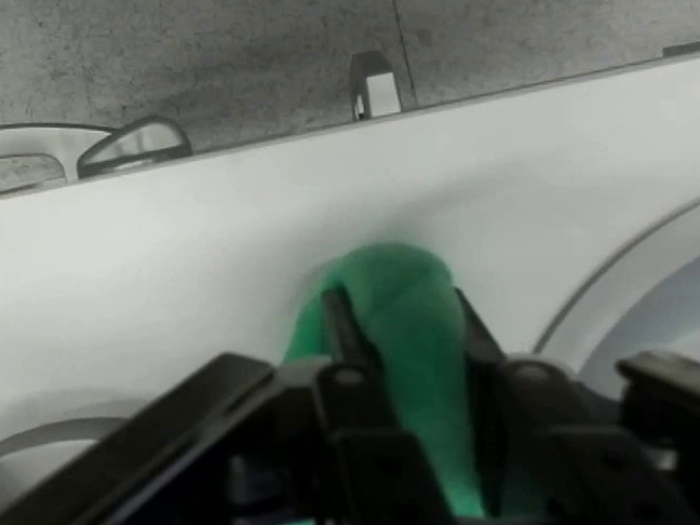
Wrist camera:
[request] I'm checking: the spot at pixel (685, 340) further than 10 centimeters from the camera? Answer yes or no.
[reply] Yes.
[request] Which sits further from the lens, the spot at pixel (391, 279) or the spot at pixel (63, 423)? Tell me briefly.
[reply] The spot at pixel (63, 423) is more distant.
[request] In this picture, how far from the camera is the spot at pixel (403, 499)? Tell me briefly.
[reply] The depth is 9.2 centimeters.
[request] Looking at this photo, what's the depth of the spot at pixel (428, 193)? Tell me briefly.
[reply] The camera is 20.6 centimeters from the spot at pixel (428, 193).
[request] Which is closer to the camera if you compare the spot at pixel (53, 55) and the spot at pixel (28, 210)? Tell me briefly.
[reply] The spot at pixel (28, 210) is closest.
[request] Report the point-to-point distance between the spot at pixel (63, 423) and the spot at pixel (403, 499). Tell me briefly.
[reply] ~14.7 centimeters
